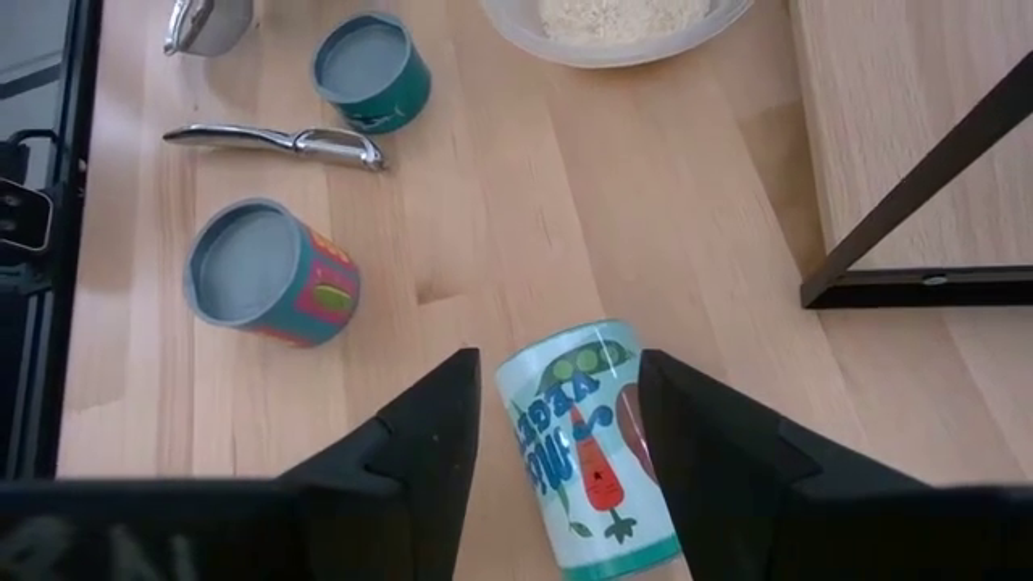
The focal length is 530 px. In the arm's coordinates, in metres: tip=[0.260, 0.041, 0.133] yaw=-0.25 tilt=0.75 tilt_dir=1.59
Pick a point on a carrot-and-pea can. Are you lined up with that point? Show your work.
Carrot-and-pea can: at (568, 380)
Where the gripper would land, going straight down: (603, 423)
Offset right in the picture ≈ -0.011 m
Offset up in the picture ≈ 0.016 m
Picture right, in the arm's axes = (cos(yaw), sin(yaw)) = (cos(-0.25), sin(-0.25)) = (0.969, -0.247)
Picture up, in the arm's axes = (-sin(yaw), cos(yaw)) = (0.247, 0.969)
Move = offset right × picture right + offset up × picture up = -0.011 × (0.969, -0.247) + 0.016 × (0.247, 0.969) = (-0.007, 0.018) m
Target = tip + move = (0.260, 0.041) + (-0.007, 0.018) = (0.253, 0.059) m
Distance to move = √((-0.007)² + 0.018²) = 0.019 m
Lined up (within 0.02 m)? 0.019 < 0.02, so yes
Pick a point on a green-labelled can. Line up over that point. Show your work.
Green-labelled can: at (372, 73)
Where the gripper would land, going straight down: (603, 423)
Offset right in the picture ≈ -0.124 m
Offset up in the picture ≈ 0.204 m
Picture right, in the arm's axes = (cos(yaw), sin(yaw)) = (cos(-0.25), sin(-0.25)) = (0.969, -0.247)
Picture up, in the arm's axes = (-sin(yaw), cos(yaw)) = (0.247, 0.969)
Move = offset right × picture right + offset up × picture up = -0.124 × (0.969, -0.247) + 0.204 × (0.247, 0.969) = (-0.070, 0.228) m
Target = tip + move = (0.260, 0.041) + (-0.070, 0.228) = (0.190, 0.269) m
Distance to move = √((-0.070)² + 0.228²) = 0.239 m
Lined up before moving (within 0.02 m)? 0.239 ≥ 0.02, so no
